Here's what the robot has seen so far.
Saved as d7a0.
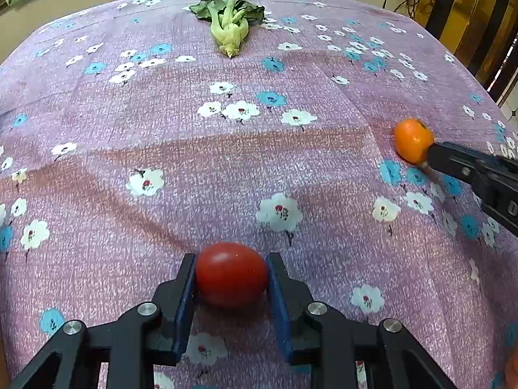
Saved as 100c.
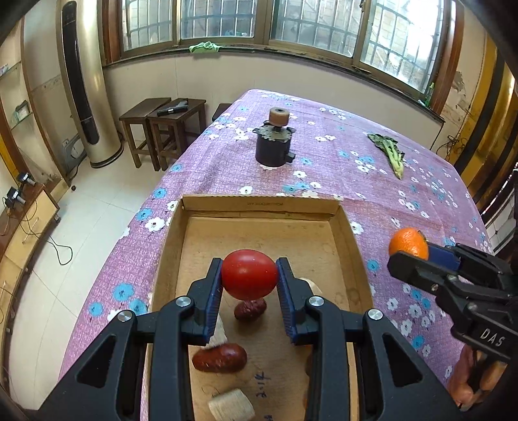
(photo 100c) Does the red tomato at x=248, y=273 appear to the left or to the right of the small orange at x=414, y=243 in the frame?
Left
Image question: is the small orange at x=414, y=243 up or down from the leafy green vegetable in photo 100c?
Down
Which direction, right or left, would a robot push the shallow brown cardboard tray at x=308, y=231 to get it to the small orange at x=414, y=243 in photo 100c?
Right
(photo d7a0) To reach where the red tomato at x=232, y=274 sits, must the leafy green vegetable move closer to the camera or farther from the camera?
Closer
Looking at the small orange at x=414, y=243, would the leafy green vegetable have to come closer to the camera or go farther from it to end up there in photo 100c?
Closer
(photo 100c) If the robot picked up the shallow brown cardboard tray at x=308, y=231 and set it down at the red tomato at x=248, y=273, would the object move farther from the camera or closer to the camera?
Closer
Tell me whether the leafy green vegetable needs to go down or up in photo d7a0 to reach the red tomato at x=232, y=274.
Down
